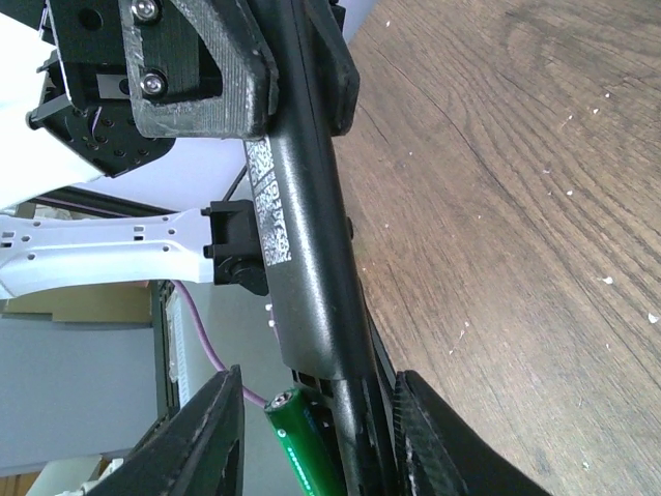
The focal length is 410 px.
please estimate depth for the point at (519, 356)
303 millimeters.
Verify: the point at (581, 333) has smaller depth from the camera than the point at (331, 333).
No.
Which is closer: the point at (156, 38), the point at (83, 188)?
The point at (156, 38).
Q: distance between the point at (156, 38) and the point at (582, 220)?
289 millimeters.
Nearer to camera: the point at (209, 265), or the point at (582, 220)?
The point at (582, 220).
